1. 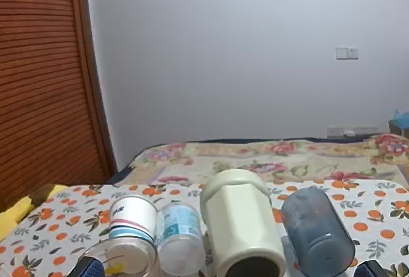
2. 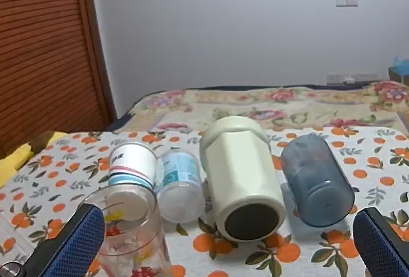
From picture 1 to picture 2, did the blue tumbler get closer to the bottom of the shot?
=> no
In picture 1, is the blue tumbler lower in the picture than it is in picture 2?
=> yes
